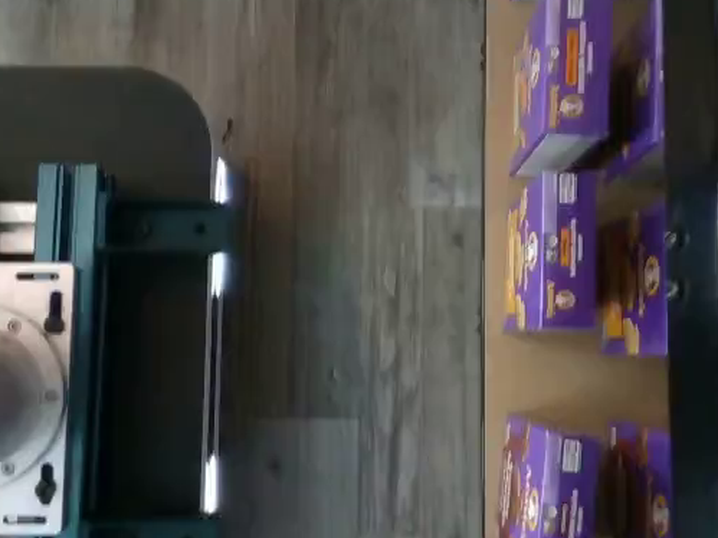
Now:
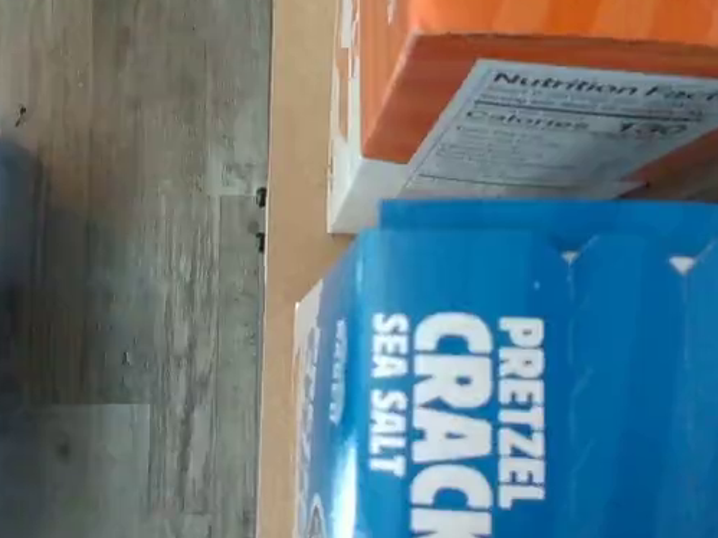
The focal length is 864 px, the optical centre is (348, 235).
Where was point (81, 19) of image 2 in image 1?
[283, 31]
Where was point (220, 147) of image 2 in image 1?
[423, 157]
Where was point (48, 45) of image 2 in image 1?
[252, 58]
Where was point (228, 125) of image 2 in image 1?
[430, 135]
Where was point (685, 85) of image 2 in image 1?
out of view
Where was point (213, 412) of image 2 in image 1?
[421, 430]
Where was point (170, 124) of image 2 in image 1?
[372, 135]
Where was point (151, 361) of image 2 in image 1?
[358, 377]
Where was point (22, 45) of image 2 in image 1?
[227, 58]
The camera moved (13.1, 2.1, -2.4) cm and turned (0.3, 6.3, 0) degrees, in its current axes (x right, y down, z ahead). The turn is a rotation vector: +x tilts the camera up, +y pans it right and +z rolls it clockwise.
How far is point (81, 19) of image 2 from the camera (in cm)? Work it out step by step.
Same point in image 1: (283, 31)
Lens distortion: small
With the camera's turn undone = (283, 31) rotated by (-0.3, -6.3, 0) degrees = (186, 33)
Parallax in x = 186 - 81 = 105 px
Pixels from centre = 186 - 348 = -162 px
Depth = (focal length * move right - pixels from centre * move ahead) / parallax = (864 * 13.1 - (-162) * (-2.4)) / 105 = (11318.4 - 388.8) / 105 = 10929.6 / 105 = 104.1 cm
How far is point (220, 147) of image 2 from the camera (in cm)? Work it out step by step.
Same point in image 1: (423, 157)
Lens distortion: small
With the camera's turn undone = (423, 157) rotated by (-0.3, -6.3, 0) degrees = (328, 162)
Parallax in x = 328 - 220 = 108 px
Pixels from centre = 328 - 348 = -20 px
Depth = (focal length * move right - pixels from centre * move ahead) / parallax = (864 * 13.1 - (-20) * (-2.4)) / 108 = (11318.4 - 48) / 108 = 11270.4 / 108 = 104.4 cm
